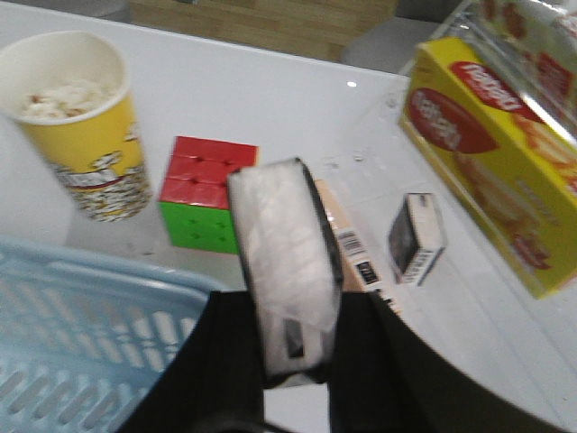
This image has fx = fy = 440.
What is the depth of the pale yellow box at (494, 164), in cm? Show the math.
Actual size ≈ 8.7 cm
Edge pixels: (456, 195), (546, 125)
Size in the image = √((546 − 456)² + (195 − 125)²) = 114 px
Distance = focal length × actual size ÷ size in the image = 440 × 8.7 ÷ 114 = 33.6 cm
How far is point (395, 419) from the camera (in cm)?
7.2
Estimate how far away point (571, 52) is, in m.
0.274
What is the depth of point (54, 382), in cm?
40.1
